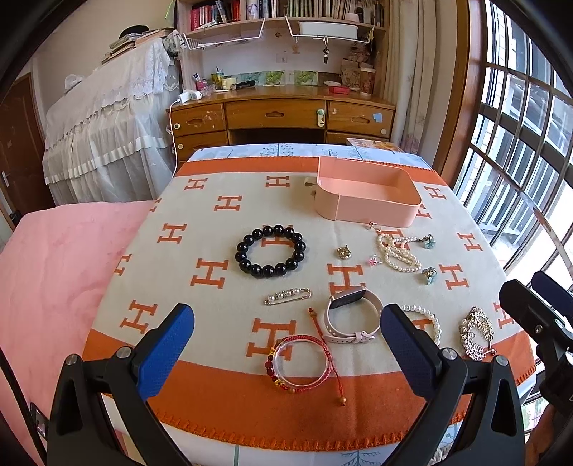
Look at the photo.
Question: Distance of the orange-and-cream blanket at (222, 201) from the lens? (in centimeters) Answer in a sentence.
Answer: The distance between the lens and the orange-and-cream blanket at (222, 201) is 39.3 centimeters.

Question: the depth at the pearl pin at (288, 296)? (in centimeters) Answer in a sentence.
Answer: The pearl pin at (288, 296) lies at roughly 25.9 centimeters from the camera.

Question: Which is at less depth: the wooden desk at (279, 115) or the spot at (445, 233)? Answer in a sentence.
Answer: In the depth comparison of the wooden desk at (279, 115) and the spot at (445, 233), the closer one is the spot at (445, 233).

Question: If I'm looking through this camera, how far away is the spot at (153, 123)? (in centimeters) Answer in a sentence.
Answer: The spot at (153, 123) lies at roughly 94.4 centimeters from the camera.

